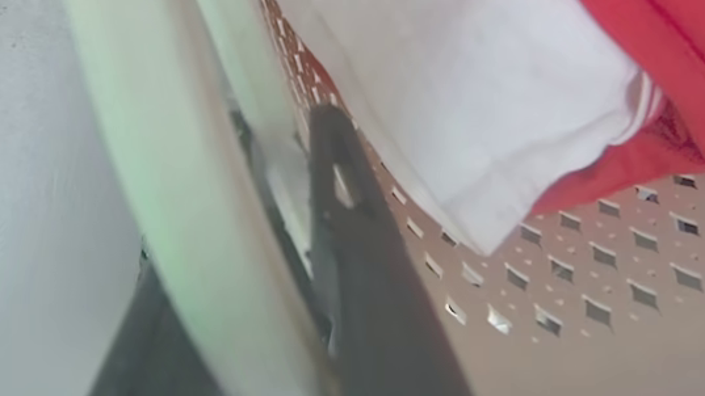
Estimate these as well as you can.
Quick one: the spot at [49, 58] or the spot at [33, 345], which is farther out from the camera?
the spot at [33, 345]
Estimate the distance between the camera and the spot at [40, 126].
approx. 43.0 centimeters
The spot at [16, 87]: more than 100 centimeters from the lens or not?
nope
